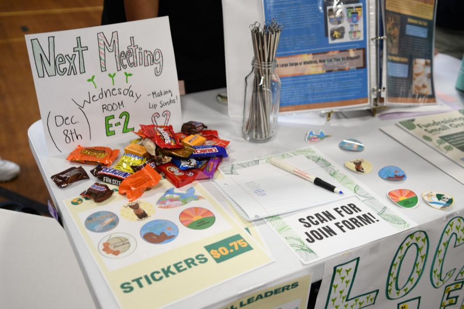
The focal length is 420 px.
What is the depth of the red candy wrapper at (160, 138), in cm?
96.3
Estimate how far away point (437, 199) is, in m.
0.892
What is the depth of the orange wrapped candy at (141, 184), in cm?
86.8
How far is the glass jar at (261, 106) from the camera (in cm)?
105.7
